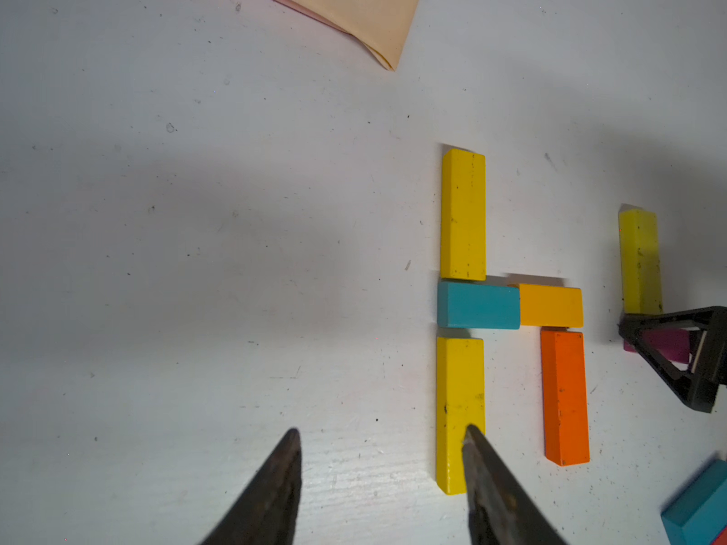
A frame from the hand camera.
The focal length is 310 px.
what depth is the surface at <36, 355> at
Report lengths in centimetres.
About 16.2 centimetres.

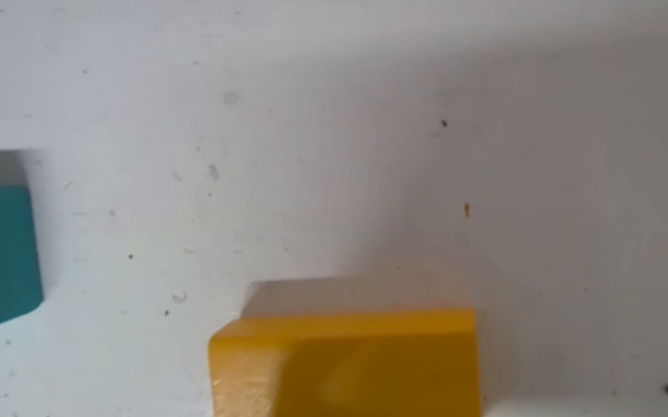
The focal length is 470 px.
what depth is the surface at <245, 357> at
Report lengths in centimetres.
About 11.0 centimetres.

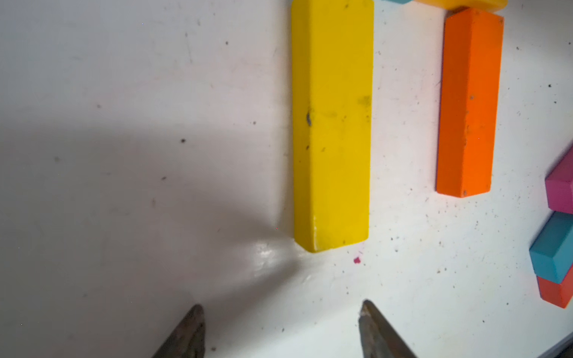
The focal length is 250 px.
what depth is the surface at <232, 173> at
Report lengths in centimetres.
About 9.5 centimetres.

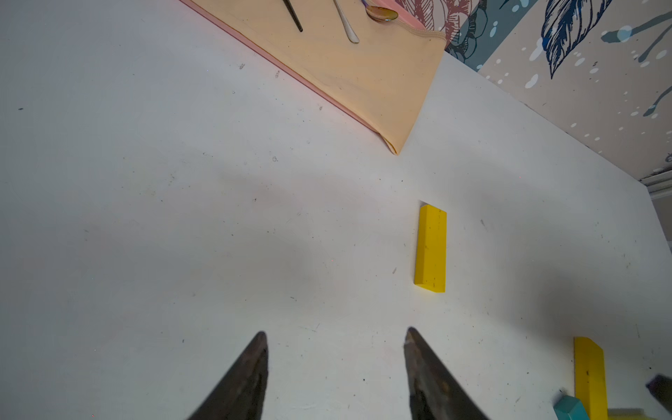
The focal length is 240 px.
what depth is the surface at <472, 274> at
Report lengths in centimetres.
About 29.0 centimetres.

